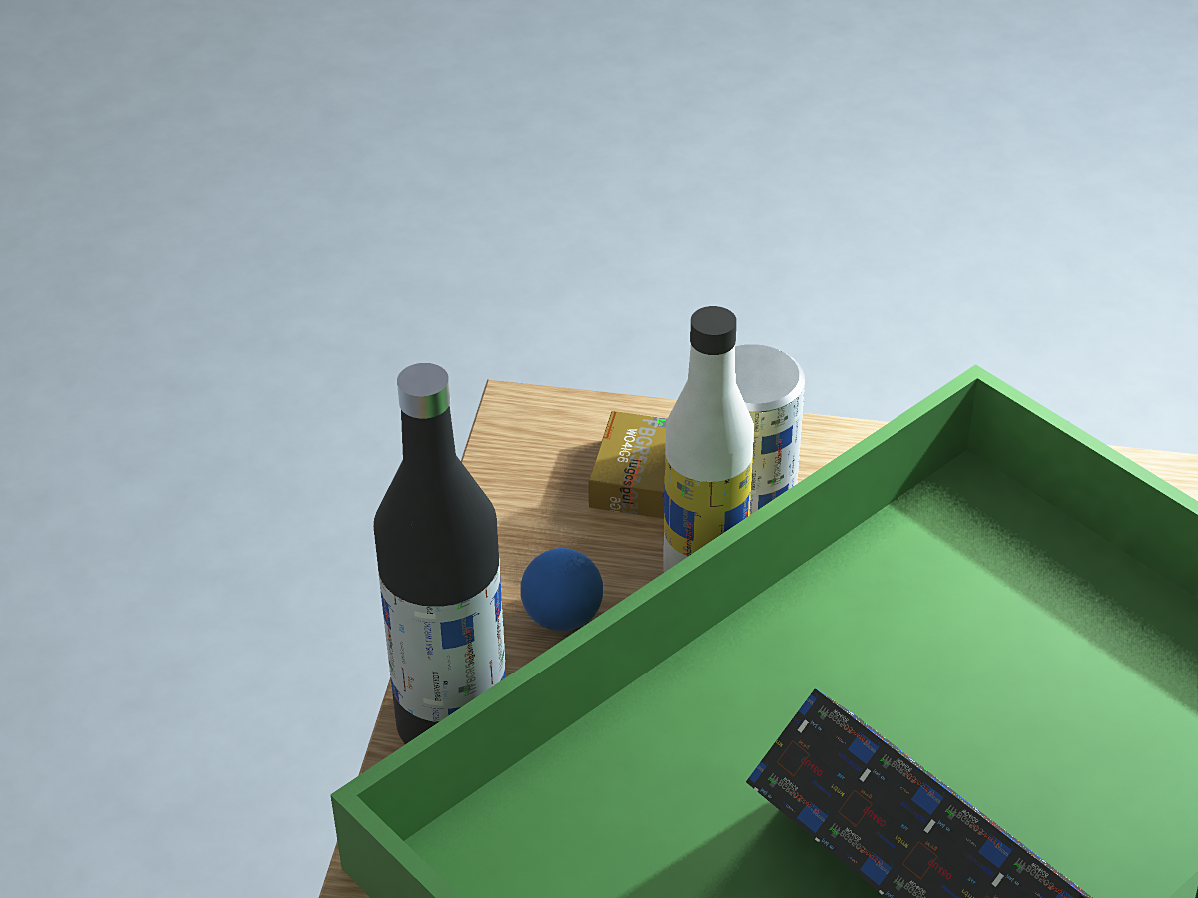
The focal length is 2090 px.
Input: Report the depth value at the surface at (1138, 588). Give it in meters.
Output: Somewhere near 1.50 m.
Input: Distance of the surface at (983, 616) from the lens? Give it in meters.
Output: 1.48 m.
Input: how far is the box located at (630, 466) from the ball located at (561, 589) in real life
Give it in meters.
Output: They're about 0.16 m apart.
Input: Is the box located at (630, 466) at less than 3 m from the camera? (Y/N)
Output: Y
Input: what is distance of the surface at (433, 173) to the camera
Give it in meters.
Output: I'd say 2.97 m.
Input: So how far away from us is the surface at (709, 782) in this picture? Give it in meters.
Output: The camera is 1.37 m from the surface at (709, 782).
